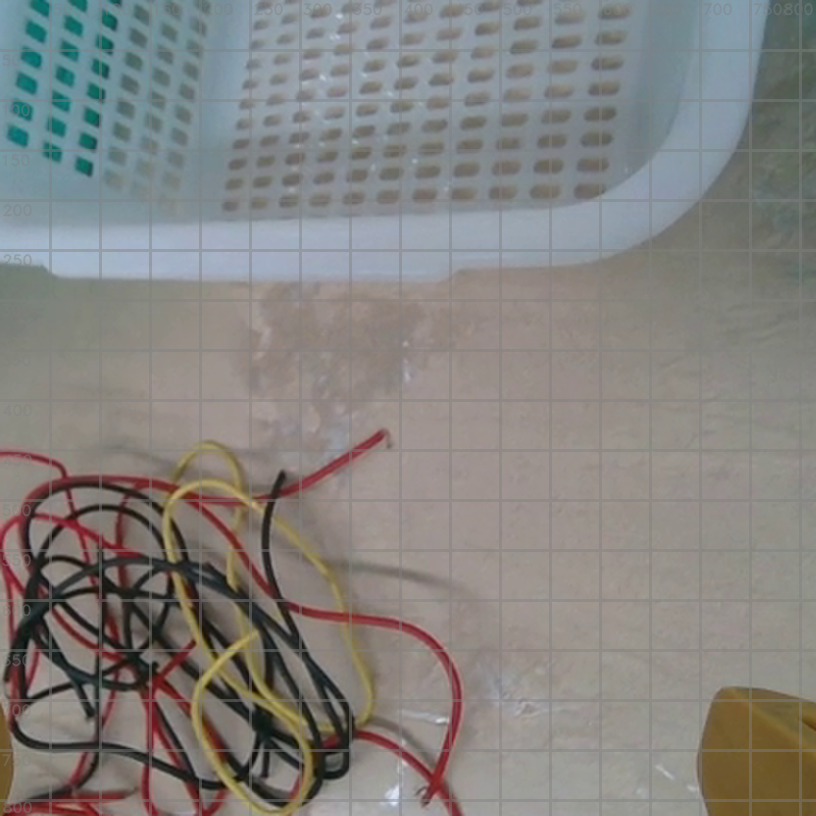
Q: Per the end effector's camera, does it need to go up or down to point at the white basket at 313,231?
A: up
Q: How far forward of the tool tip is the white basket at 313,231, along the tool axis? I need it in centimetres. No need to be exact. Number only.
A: 14
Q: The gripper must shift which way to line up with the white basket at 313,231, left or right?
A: left
